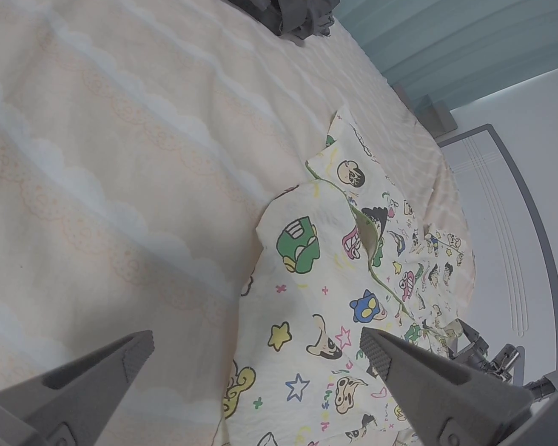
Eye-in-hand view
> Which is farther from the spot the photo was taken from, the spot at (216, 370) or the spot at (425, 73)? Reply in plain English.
The spot at (425, 73) is the more distant one.
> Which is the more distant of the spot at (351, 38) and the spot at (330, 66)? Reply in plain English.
Probably the spot at (351, 38).
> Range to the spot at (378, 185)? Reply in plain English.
It's roughly 0.337m from the lens.
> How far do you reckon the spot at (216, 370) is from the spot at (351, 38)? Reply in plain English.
They're about 1.204m apart.
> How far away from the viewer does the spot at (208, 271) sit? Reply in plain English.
About 0.126m.
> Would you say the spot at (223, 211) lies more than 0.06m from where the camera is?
yes
